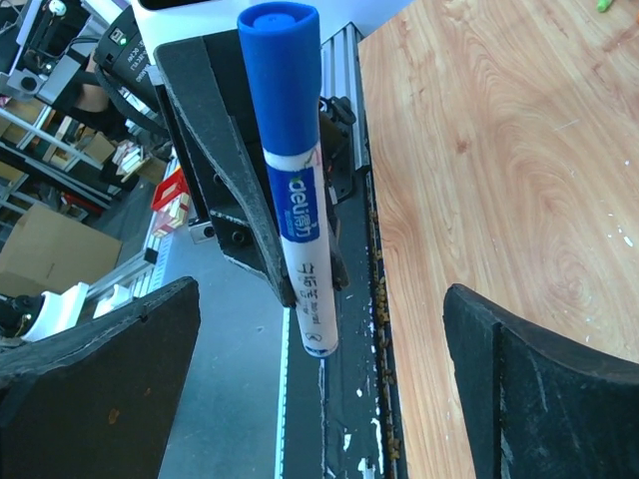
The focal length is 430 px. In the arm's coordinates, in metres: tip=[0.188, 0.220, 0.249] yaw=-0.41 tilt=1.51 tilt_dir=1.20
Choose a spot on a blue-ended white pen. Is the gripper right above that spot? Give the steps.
Blue-ended white pen: pixel (279, 24)
Spot straight below the gripper: (321, 288)
Gap right in the picture ≈ 0.049 m (as if seen from straight overhead; perspective puts the point's pixel left of the landing spot)
Gap up in the picture ≈ 0.011 m
Picture right, in the arm's axes = (cos(yaw), sin(yaw)) = (cos(-0.41), sin(-0.41)) = (0.917, -0.399)
Picture up, in the arm's axes = (-sin(yaw), cos(yaw)) = (0.399, 0.917)
Move = gap right × picture right + gap up × picture up = 0.049 × (0.917, -0.399) + 0.011 × (0.399, 0.917) = (0.049, -0.009) m
Target = tip + move = (0.188, 0.220) + (0.049, -0.009) = (0.237, 0.211) m
Length of the move = √(0.049² + (-0.009)²) = 0.050 m
Lined up (within 0.02 m)? 0.050 ≥ 0.02, so no
